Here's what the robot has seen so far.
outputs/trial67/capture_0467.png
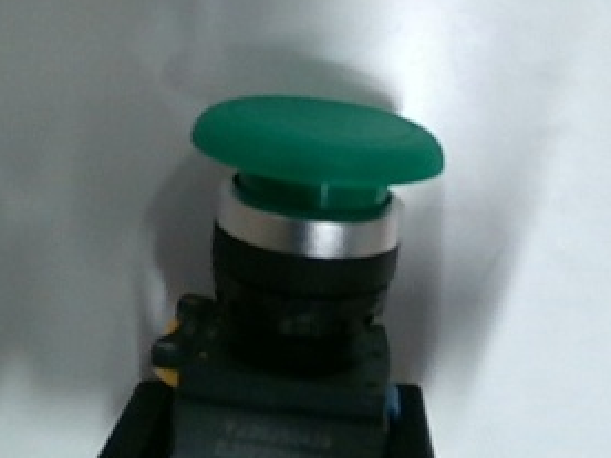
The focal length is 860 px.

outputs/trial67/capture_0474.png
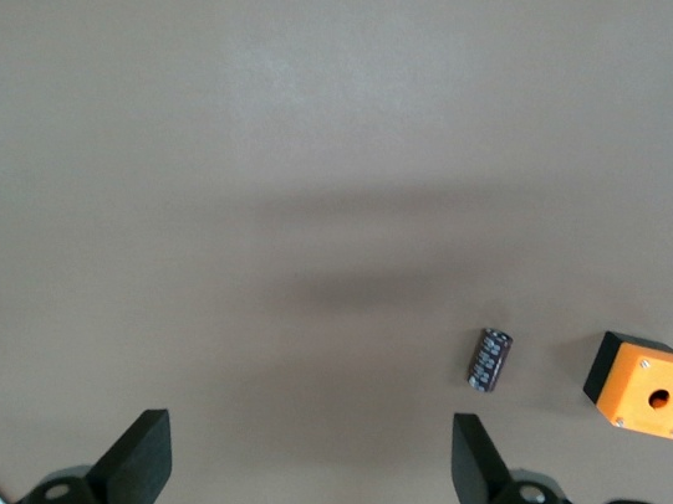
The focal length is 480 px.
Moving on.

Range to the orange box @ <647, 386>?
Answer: 46.0 centimeters
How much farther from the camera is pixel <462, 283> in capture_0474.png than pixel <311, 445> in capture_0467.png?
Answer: 37.3 centimeters
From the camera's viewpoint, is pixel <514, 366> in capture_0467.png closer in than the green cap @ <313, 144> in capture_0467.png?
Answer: nope
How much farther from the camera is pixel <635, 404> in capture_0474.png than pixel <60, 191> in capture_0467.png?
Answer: 28.9 centimeters
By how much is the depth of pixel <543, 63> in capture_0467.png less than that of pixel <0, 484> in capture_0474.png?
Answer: 40.7 centimeters
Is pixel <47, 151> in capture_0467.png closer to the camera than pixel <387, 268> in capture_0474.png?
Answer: yep
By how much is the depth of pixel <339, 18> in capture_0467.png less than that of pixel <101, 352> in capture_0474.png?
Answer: 36.5 centimeters
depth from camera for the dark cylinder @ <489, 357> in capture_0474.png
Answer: 49.5 centimeters
